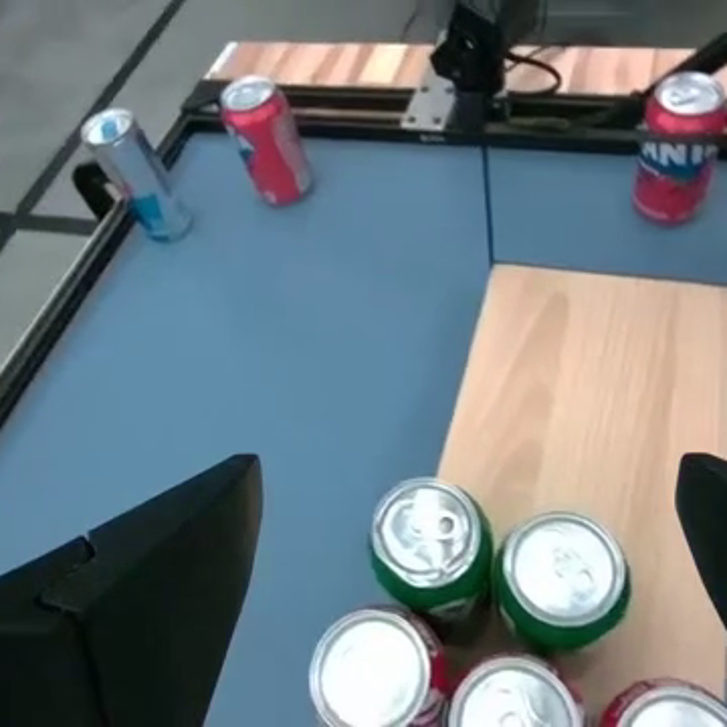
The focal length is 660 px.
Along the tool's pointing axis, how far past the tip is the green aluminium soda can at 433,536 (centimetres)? It's 16.8 centimeters.
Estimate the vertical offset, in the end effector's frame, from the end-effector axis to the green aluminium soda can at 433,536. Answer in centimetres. It's 12.4 centimeters down.
